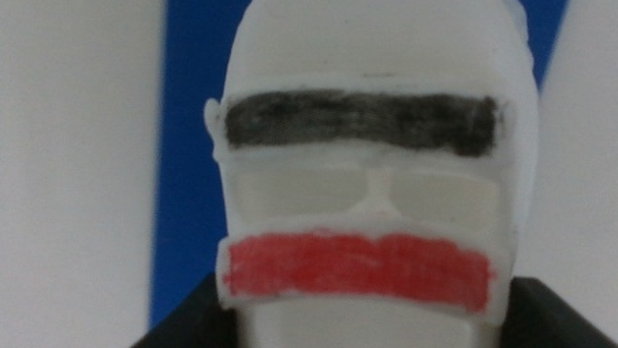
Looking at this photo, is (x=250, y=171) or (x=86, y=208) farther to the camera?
(x=86, y=208)

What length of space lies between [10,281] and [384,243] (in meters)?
0.154

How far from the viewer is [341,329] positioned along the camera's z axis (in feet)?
0.324

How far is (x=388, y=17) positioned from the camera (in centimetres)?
10.4

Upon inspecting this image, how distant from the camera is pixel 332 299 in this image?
9.7 cm

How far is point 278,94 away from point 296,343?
1.60 inches

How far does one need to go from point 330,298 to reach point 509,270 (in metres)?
0.097

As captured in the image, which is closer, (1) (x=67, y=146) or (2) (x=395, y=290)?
(2) (x=395, y=290)

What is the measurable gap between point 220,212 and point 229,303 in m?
0.087

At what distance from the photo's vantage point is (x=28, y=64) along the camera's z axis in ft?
0.585

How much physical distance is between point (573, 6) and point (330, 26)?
86mm

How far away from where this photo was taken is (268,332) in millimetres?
103

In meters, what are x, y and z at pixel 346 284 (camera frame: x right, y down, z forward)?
(0.006, 0.017, 0.096)

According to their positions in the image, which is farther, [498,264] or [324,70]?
[498,264]

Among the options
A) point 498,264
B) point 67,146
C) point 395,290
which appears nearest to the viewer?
point 395,290

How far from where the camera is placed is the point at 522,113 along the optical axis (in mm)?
167

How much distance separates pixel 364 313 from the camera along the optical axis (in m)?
0.097

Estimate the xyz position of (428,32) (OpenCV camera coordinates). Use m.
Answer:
(0.020, -0.024, 0.104)

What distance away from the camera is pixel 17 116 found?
0.601ft

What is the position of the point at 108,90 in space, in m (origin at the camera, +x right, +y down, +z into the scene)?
(-0.057, -0.024, 0.179)

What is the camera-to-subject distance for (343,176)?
0.326 ft

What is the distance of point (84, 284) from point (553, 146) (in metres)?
0.150

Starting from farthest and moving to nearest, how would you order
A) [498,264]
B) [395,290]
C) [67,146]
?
1. [67,146]
2. [498,264]
3. [395,290]
